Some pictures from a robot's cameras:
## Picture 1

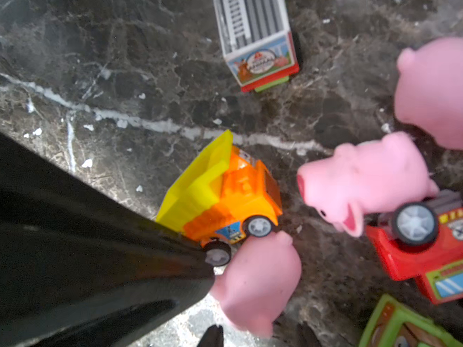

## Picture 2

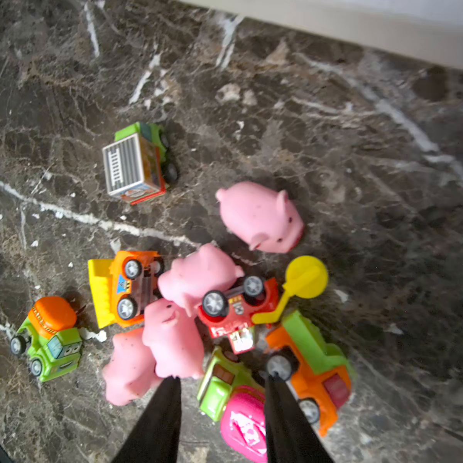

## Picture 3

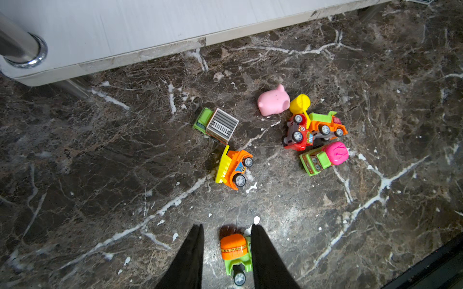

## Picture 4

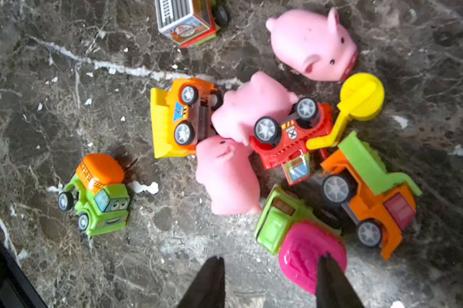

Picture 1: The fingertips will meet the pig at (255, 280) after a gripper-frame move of 0.0 centimeters left, 1.7 centimeters up and 1.0 centimeters forward.
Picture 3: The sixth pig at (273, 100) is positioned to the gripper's right.
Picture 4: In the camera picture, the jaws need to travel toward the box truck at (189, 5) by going up.
